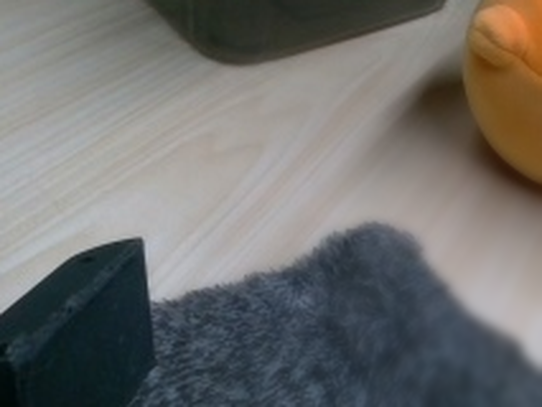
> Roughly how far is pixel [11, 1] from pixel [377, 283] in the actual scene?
Somewhere around 266mm.
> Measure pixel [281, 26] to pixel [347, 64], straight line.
45mm or so.
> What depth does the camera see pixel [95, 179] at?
237mm from the camera.
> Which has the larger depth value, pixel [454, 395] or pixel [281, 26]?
I'd go with pixel [281, 26].
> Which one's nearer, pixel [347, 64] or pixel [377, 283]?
Pixel [377, 283], I think.
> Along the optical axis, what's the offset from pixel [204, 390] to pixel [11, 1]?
Just about 171mm.
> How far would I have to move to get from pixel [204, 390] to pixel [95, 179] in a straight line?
Somewhere around 119mm.
